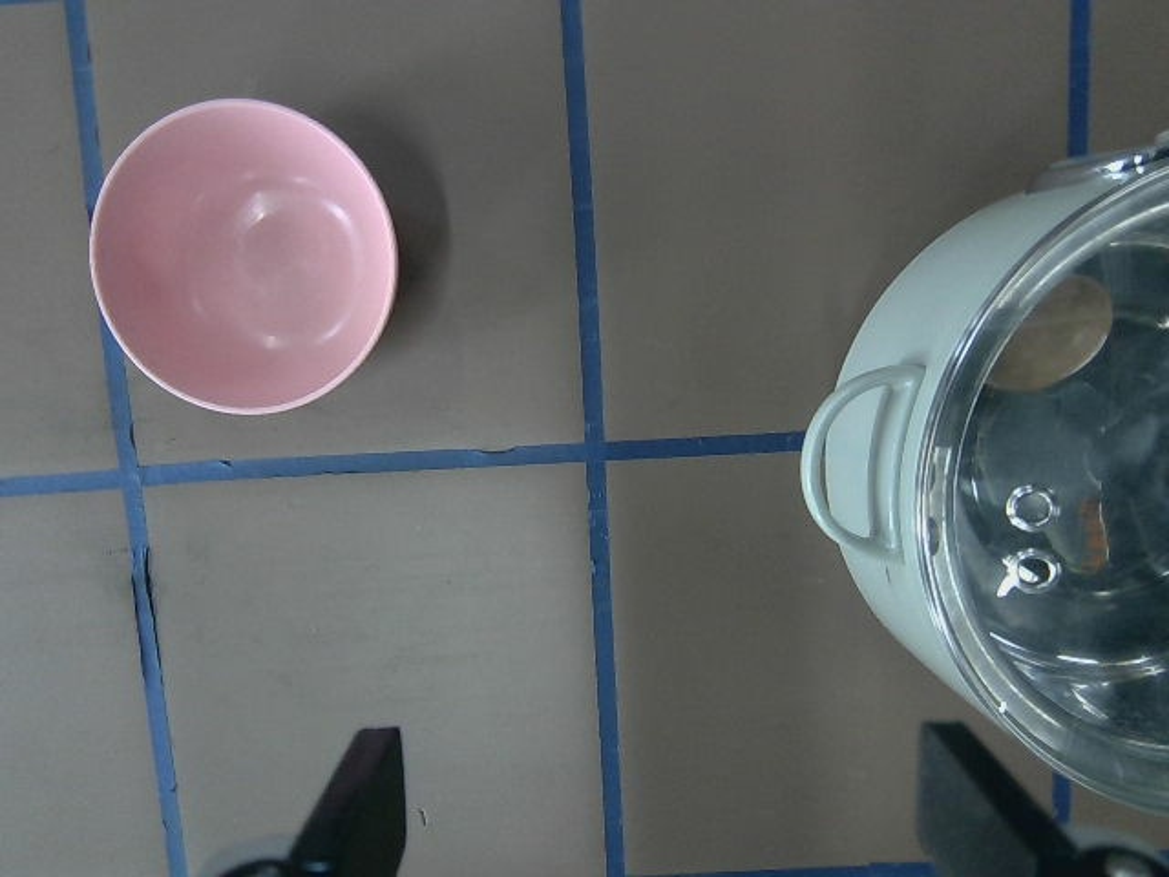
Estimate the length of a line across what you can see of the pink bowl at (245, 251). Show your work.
True span ≈ 13.4 cm
Opposite edges: (136, 363), (349, 149)
Apparent span = √((349 − 136)² + (363 − 149)²) = 302 px
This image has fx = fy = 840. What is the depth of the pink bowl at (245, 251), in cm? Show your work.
Depth = focal length × true span / apparent span = 840 × 13.4 / 302 = 37.3 cm
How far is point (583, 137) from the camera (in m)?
0.41
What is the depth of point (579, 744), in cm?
44.8
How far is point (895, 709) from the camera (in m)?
0.44
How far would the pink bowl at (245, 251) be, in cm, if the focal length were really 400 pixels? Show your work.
Depth = focal length × true span / apparent span = 400 × 13.4 / 302 = 17.7 cm
